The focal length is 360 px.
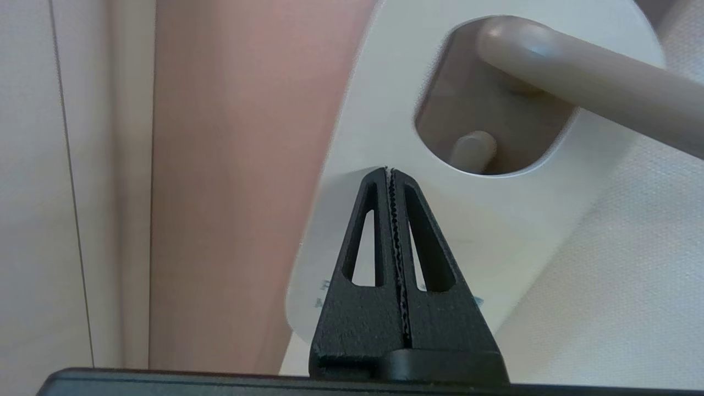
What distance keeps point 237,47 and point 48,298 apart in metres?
0.366

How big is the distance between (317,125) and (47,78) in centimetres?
24.5

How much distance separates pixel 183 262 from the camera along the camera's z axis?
469 mm

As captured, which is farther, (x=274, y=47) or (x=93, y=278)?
(x=93, y=278)

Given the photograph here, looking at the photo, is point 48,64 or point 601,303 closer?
point 601,303

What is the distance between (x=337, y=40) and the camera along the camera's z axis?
228 millimetres

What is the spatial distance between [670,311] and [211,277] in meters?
0.427

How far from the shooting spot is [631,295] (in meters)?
0.136

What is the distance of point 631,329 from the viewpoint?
0.459 feet

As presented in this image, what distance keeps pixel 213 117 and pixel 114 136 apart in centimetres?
14.6

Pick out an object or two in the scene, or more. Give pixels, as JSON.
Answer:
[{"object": "handle", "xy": [594, 82]}, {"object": "sign", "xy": [494, 219]}]

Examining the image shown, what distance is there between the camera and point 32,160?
12.45 inches

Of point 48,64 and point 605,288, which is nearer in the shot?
point 605,288

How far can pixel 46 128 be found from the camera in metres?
0.317

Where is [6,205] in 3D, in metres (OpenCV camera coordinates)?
(-0.312, 0.006, 0.314)

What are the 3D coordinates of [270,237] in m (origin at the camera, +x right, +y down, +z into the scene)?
(-0.079, 0.036, 0.336)

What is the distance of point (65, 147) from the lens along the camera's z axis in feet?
1.121

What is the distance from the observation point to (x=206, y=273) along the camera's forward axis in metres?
0.440
